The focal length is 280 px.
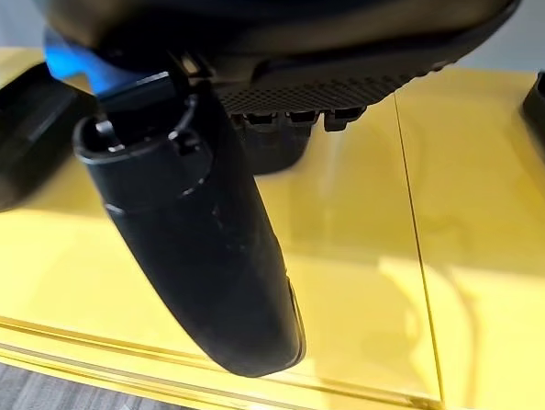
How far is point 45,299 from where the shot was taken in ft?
0.774

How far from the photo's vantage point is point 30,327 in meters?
0.222

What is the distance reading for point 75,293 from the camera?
0.239 metres

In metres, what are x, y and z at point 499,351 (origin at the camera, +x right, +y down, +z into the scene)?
(0.167, 0.108, 0.200)

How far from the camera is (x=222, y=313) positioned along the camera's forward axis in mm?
71

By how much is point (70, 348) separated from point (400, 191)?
34.0 centimetres

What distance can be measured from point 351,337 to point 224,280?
0.603ft

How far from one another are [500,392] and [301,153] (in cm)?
27.7

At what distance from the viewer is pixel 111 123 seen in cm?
5.2

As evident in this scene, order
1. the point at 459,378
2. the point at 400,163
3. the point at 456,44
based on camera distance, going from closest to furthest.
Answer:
the point at 456,44 < the point at 459,378 < the point at 400,163

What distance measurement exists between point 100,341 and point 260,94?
24.0 centimetres

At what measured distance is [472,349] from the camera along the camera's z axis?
0.661 feet

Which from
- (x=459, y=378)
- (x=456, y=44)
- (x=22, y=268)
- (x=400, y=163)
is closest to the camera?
(x=456, y=44)

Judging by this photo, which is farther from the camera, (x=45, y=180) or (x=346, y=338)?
(x=45, y=180)

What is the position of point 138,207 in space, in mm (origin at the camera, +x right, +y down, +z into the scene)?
(-26, 0, 53)

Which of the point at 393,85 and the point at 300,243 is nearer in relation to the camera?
the point at 393,85

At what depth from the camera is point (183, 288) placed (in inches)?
2.55

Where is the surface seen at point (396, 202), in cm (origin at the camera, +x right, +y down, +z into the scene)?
(13.6, -0.3, 30.3)

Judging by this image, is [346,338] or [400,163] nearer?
[346,338]

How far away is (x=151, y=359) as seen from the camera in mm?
206

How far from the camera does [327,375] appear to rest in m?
0.196

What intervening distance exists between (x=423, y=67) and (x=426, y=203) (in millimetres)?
281

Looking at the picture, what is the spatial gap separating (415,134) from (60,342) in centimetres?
44.0
